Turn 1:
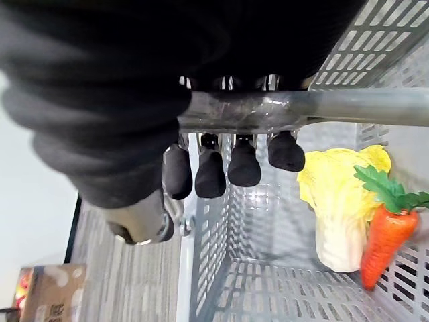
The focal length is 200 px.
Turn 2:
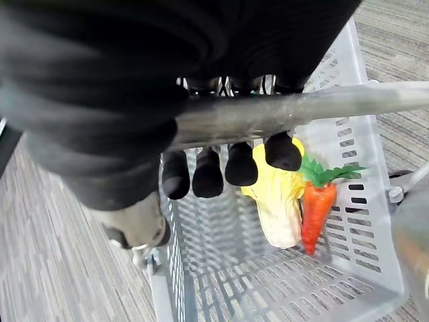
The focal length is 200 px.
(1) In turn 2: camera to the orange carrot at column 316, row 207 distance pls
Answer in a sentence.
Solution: The camera is 11.2 inches from the orange carrot at column 316, row 207.
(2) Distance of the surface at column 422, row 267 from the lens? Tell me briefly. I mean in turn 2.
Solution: Maybe 7.5 inches.
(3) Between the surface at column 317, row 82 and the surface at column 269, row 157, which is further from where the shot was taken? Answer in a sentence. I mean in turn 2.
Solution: The surface at column 317, row 82 is further away.
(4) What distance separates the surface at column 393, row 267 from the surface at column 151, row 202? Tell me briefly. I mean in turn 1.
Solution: Around 12.0 inches.
